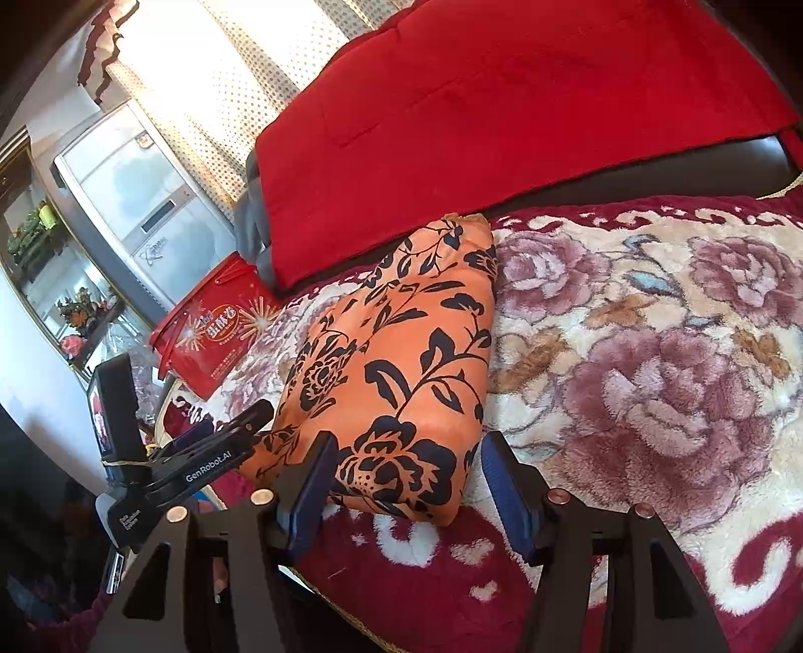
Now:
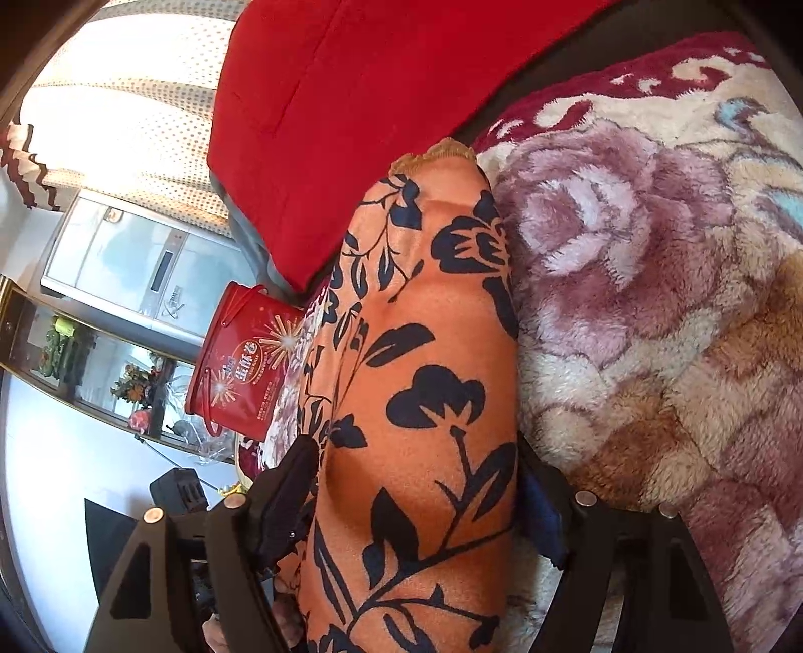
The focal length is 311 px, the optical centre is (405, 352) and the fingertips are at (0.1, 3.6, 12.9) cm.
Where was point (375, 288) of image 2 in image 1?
[414, 273]
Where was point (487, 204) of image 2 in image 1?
[492, 251]
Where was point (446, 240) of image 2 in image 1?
[473, 257]
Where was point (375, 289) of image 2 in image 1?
[415, 273]
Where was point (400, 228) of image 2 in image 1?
[447, 246]
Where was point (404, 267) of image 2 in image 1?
[440, 265]
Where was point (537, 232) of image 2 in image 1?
[512, 272]
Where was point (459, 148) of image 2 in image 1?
[485, 221]
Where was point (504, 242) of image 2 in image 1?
[497, 269]
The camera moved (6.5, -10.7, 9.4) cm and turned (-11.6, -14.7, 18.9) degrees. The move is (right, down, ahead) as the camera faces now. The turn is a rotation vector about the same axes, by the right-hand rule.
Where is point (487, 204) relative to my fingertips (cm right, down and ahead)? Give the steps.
Same point in image 1: (492, 251)
Lens distortion: large, but it has little effect on this depth
Corrected for the turn = (492, 251) rotated by (11.6, 14.7, -18.9) degrees = (541, 117)
Shift in y = 117 - 204 = -87 px
Pixels from centre = 117 - 352 = -235 px
Depth = (focal length * move down - pixels from centre * move ahead) / shift = (311 * (-10.7) - (-235) * 9.4) / (-87) = (-3327.7 - (-2209)) / (-87) = -1118.7 / (-87) = 12.9 cm
Right of the camera: about 3.8 cm
Down from the camera: about -6.9 cm
Offset = (right, down, depth) - fingertips = (3.8, -6.9, 12.9) - (0.1, 3.6, 12.9) = (3.7, -10.5, 0.0) cm
Between the fingers? no
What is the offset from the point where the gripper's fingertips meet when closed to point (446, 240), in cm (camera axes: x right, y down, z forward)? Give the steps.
Same point in image 1: (473, 257)
Lens distortion: too large to triangulate
Estimated depth: about 11.4 cm
Right of the camera: about 1.6 cm
Down from the camera: about -4.3 cm
Offset = (right, down, depth) - fingertips = (1.6, -4.3, 11.4) - (0.1, 3.6, 12.9) = (1.5, -7.9, -1.5) cm
Between the fingers? no
